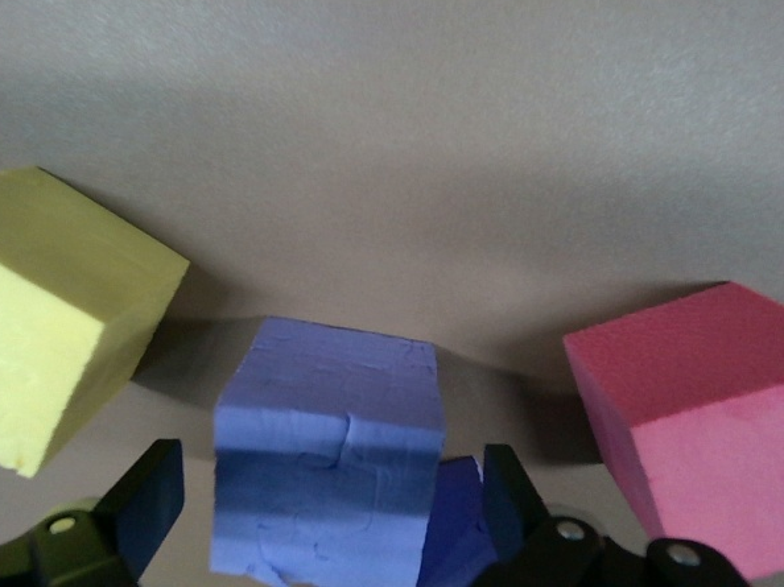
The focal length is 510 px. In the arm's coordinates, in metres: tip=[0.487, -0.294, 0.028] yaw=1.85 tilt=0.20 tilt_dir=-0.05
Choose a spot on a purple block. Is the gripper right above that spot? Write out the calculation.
Purple block: at (330, 414)
Going straight down, the gripper lands at: (333, 469)
Offset right in the image ≈ 0.003 m
Offset up in the image ≈ 0.033 m
Image right, in the arm's axes = (cos(yaw), sin(yaw)) = (cos(1.85), sin(1.85)) = (-0.276, 0.961)
Image up, in the arm's axes = (-sin(yaw), cos(yaw)) = (-0.961, -0.276)
Move = offset right × image right + offset up × image up = 0.003 × (-0.276, 0.961) + 0.033 × (-0.961, -0.276) = (-0.033, -0.006) m
Goal = tip + move = (0.487, -0.294) + (-0.033, -0.006) = (0.454, -0.300) m
Length of the move = √((-0.033)² + (-0.006)²) = 0.034 m
Lined up (within 0.02 m)? 0.034 ≥ 0.02, so no
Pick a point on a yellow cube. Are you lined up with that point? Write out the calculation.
Yellow cube: at (58, 290)
Going straight down, the gripper lands at: (333, 469)
Offset right in the image ≈ -0.067 m
Offset up in the image ≈ 0.066 m
Image right, in the arm's axes = (cos(yaw), sin(yaw)) = (cos(1.85), sin(1.85)) = (-0.276, 0.961)
Image up, in the arm's axes = (-sin(yaw), cos(yaw)) = (-0.961, -0.276)
Move = offset right × image right + offset up × image up = -0.067 × (-0.276, 0.961) + 0.066 × (-0.961, -0.276) = (-0.045, -0.083) m
Goal = tip + move = (0.487, -0.294) + (-0.045, -0.083) = (0.442, -0.377) m
Length of the move = √((-0.045)² + (-0.083)²) = 0.094 m
Lined up (within 0.02 m)? 0.094 ≥ 0.02, so no
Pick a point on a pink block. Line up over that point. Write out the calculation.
Pink block: at (680, 379)
Going straight down, the gripper lands at: (333, 469)
Offset right in the image ≈ 0.099 m
Offset up in the image ≈ 0.037 m
Image right, in the arm's axes = (cos(yaw), sin(yaw)) = (cos(1.85), sin(1.85)) = (-0.276, 0.961)
Image up, in the arm's axes = (-sin(yaw), cos(yaw)) = (-0.961, -0.276)
Move = offset right × image right + offset up × image up = 0.099 × (-0.276, 0.961) + 0.037 × (-0.961, -0.276) = (-0.063, 0.085) m
Goal = tip + move = (0.487, -0.294) + (-0.063, 0.085) = (0.424, -0.209) m
Length of the move = √((-0.063)² + 0.085²) = 0.106 m
Lined up to begin with (within 0.02 m)? 0.106 ≥ 0.02, so no
